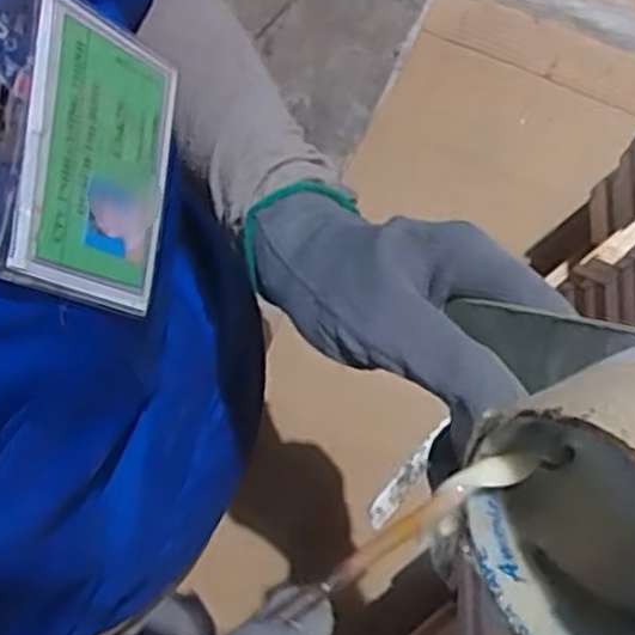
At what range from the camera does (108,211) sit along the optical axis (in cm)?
29.2

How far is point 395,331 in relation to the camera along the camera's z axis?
0.272 m

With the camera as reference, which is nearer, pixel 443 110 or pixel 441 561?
pixel 441 561

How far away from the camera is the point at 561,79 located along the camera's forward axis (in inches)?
27.66

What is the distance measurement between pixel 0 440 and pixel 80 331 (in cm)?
4.5

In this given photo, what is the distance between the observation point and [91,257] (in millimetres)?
287

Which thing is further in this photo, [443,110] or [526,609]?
[443,110]

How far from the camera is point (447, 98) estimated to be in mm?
710

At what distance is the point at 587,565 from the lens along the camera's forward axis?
0.772 ft

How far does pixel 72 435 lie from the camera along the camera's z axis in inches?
12.38

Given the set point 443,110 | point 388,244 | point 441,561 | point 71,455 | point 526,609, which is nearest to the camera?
point 526,609

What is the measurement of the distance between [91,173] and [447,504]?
16.4 cm

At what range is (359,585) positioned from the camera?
63.8 cm

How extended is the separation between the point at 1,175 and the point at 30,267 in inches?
1.16

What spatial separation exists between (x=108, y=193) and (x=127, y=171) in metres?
0.013

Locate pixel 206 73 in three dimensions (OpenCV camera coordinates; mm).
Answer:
(-50, -109, 374)

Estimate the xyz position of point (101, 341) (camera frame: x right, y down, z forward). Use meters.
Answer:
(-0.079, 0.009, 0.308)

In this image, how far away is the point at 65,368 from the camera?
0.297 meters

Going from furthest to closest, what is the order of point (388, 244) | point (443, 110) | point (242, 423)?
point (443, 110)
point (242, 423)
point (388, 244)

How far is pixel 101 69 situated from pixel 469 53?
1.587 feet

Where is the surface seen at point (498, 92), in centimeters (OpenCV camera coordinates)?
(15.3, -19.1, 70.1)

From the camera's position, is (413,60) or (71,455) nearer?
(71,455)

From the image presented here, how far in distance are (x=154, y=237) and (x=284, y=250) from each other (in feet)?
0.160
